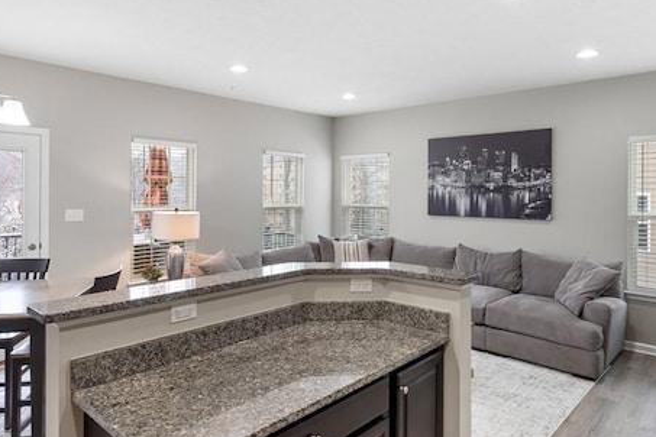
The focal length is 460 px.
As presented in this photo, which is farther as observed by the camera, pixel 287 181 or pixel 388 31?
pixel 287 181

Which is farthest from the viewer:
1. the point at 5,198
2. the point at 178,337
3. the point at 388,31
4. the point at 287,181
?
the point at 287,181

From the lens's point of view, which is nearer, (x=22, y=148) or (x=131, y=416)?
(x=131, y=416)

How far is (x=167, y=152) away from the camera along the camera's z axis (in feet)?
16.8

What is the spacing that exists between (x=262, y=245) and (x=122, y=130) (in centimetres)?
230

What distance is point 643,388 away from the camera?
3644 millimetres

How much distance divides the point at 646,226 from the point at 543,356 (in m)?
1.66

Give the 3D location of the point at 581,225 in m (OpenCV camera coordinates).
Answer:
(2.62, 0.06, 4.77)

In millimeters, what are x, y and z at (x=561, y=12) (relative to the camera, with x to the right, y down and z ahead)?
(1474, -1307, 2879)

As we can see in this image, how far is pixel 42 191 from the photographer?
4.15 metres

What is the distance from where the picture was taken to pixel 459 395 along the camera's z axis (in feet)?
6.73

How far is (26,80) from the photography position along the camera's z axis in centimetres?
401

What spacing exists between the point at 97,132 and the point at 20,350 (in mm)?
2489

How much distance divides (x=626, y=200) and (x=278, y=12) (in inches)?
148

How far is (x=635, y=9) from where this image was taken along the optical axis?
2832mm

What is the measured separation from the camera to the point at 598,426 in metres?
3.07

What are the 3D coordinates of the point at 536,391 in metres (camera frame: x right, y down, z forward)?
(1.62, 1.34, 3.60)

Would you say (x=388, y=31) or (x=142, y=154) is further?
(x=142, y=154)

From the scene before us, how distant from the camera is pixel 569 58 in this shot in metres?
3.88

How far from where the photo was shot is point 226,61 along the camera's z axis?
4041 millimetres

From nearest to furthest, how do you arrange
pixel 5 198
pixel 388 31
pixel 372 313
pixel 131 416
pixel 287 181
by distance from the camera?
pixel 131 416, pixel 372 313, pixel 388 31, pixel 5 198, pixel 287 181

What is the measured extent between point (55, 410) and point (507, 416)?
2844 mm

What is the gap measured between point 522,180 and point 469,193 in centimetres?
64
